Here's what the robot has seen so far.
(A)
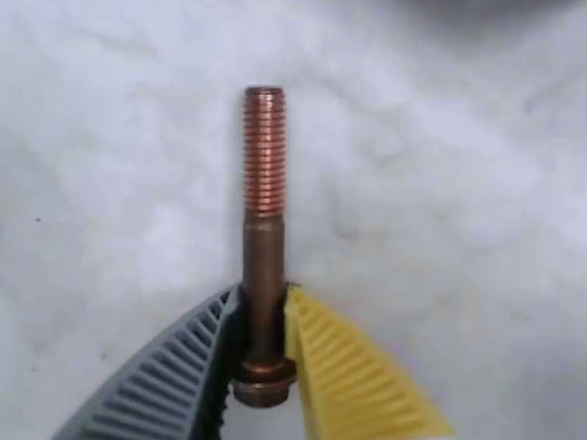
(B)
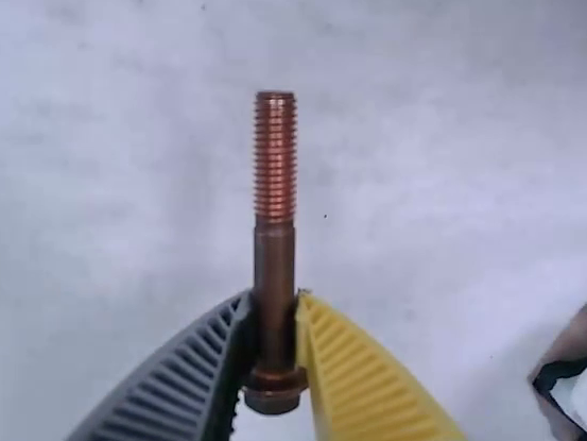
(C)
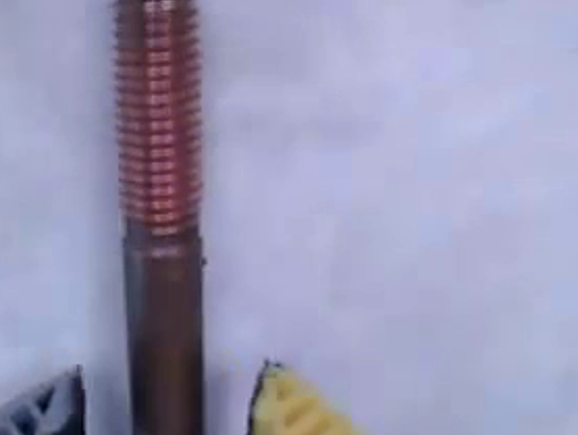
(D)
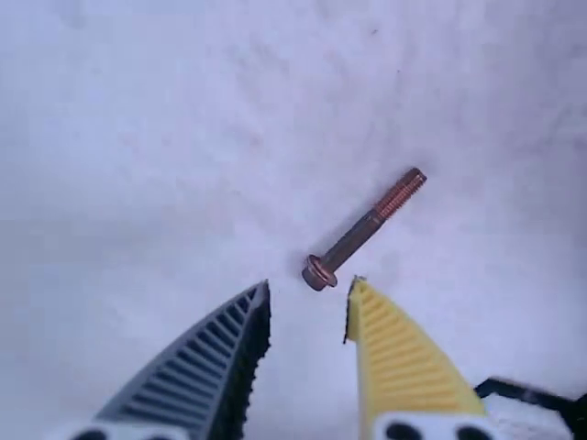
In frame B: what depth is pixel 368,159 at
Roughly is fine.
About 7 inches.

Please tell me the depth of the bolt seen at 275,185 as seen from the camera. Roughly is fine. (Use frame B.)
About 5 inches.

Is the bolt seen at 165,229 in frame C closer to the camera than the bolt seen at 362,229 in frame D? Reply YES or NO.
YES.

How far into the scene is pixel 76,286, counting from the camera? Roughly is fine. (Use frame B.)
About 7 inches.

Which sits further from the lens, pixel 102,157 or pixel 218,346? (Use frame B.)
Pixel 102,157.

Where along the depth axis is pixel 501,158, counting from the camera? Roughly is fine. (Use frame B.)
About 7 inches.

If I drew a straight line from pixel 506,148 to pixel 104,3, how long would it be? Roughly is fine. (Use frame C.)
About 2 inches.

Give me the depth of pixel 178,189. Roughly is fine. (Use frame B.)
About 7 inches.

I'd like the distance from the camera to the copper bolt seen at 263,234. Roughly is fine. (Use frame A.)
About 5 inches.

